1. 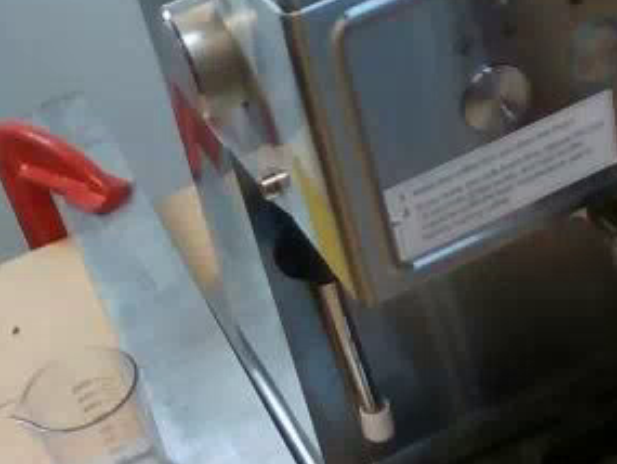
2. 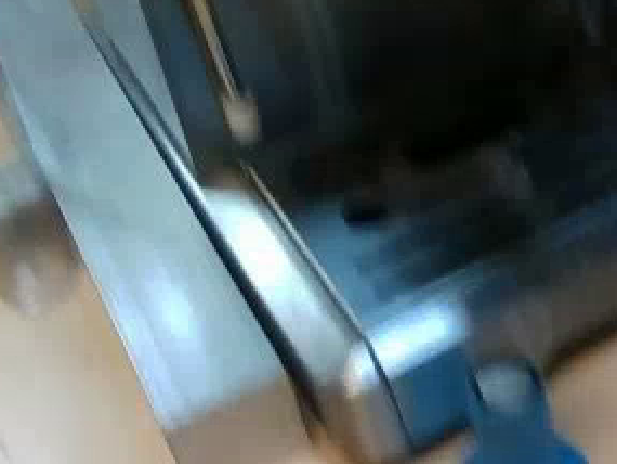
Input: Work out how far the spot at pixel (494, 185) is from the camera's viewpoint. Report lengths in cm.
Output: 51.9
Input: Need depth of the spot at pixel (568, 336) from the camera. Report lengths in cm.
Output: 50.1
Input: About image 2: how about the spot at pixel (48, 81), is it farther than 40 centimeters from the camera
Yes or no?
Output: Yes
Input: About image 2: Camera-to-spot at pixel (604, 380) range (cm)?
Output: 51.4
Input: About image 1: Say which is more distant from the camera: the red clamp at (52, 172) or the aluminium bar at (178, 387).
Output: red clamp
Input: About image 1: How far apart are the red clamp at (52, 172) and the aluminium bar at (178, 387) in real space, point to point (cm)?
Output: 22.1
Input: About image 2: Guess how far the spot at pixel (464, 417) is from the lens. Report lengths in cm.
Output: 49.9
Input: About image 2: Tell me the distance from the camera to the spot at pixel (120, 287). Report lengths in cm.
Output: 53.0
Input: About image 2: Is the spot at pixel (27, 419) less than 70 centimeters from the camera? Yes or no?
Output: Yes
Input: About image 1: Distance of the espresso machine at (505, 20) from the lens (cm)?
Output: 33.9
